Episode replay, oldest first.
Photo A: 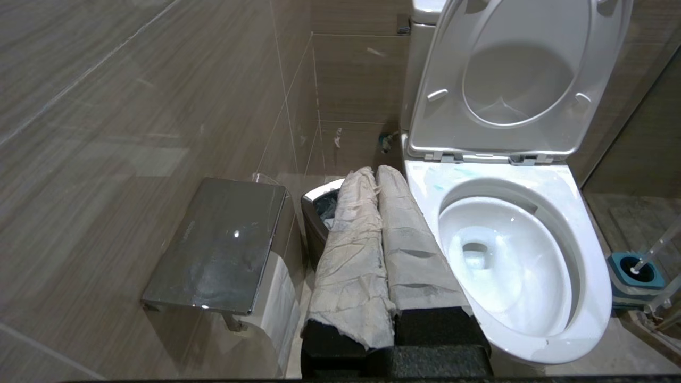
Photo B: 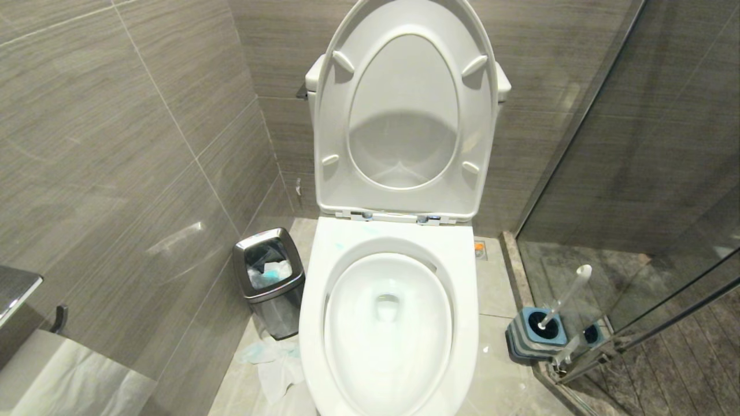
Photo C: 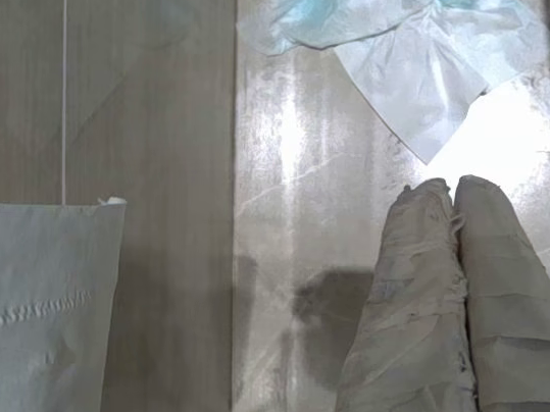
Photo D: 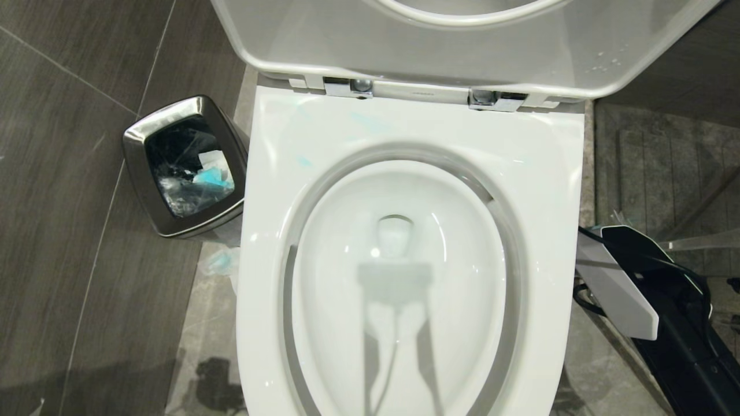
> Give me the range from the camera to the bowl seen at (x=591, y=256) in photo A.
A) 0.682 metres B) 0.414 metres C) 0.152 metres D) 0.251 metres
A
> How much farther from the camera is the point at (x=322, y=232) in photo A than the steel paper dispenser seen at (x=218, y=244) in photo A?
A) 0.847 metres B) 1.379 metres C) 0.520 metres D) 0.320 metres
C
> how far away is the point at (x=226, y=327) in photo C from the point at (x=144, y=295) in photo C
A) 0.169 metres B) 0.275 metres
A
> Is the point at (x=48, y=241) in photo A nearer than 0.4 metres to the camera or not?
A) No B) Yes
B
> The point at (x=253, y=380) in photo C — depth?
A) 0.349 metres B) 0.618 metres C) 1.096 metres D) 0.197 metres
B
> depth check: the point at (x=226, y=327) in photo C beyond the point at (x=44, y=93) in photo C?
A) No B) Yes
B
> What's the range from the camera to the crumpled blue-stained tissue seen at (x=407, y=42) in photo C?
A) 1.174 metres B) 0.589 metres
B
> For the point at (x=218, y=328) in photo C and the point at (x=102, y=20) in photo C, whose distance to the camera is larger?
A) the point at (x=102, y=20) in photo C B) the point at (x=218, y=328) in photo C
B
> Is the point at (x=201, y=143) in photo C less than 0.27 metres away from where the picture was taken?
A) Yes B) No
B
